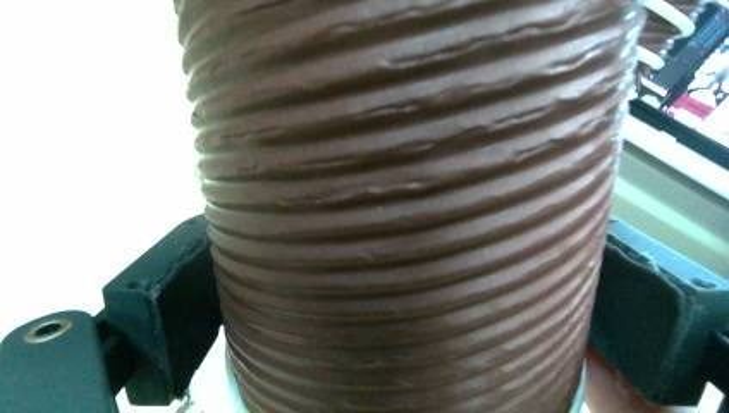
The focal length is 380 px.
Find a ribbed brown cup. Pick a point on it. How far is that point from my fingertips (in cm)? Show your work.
Where the fingertips would meet: at (393, 227), depth ≈ 11.2 cm
Ribbed brown cup: at (404, 214), depth ≈ 4.8 cm
Forward = object depth - fingertip depth = 4.8 - 11.2 = -6.4 cm
Right of the fingertips ≈ -0.4 cm
Down from the fingertips ≈ -0.5 cm
Straight-line distance = √(forward² + right² + down²) = √((-6.4)² + (-0.4)² + (-0.5)²) = 6.4 cm
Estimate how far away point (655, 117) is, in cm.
96.0
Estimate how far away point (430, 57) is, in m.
0.043
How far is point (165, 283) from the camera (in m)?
0.064
